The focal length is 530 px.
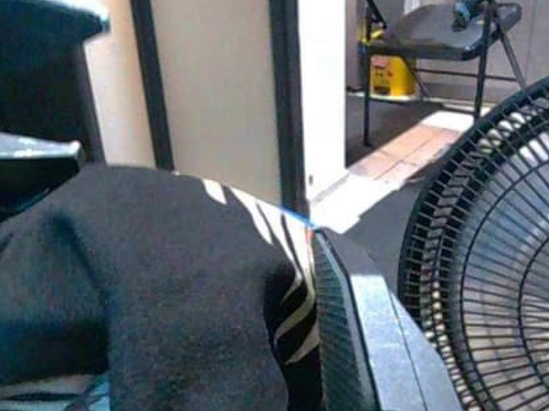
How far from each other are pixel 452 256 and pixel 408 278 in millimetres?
38

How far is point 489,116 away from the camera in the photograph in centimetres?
38.6

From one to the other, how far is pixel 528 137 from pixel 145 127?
811 millimetres

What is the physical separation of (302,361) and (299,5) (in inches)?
43.06

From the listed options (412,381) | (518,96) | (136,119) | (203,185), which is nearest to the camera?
(412,381)

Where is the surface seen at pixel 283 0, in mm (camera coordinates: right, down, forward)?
(18, -425, 1088)

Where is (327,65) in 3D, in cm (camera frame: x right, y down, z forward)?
(12.1, -32.9, 124.8)

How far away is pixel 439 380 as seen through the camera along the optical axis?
81 mm

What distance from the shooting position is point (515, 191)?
1.285 ft

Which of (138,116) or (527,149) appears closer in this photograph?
(527,149)

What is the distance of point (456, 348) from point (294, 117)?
835mm

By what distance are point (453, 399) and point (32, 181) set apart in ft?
0.27

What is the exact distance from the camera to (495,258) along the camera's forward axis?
1.322 ft

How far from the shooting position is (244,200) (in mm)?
144

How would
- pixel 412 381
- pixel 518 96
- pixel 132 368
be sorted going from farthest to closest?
pixel 518 96 > pixel 132 368 > pixel 412 381

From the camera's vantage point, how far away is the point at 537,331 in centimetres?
39.2

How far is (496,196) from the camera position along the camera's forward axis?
398 mm

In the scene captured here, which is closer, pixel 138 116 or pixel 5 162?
pixel 5 162

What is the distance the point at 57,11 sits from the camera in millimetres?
145

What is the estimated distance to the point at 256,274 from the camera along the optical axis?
11.9 cm

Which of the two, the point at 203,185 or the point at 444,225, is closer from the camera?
the point at 203,185

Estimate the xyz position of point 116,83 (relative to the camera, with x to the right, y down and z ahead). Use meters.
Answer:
(-0.289, -0.223, 0.940)

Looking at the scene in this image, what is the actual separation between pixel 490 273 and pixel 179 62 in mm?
819
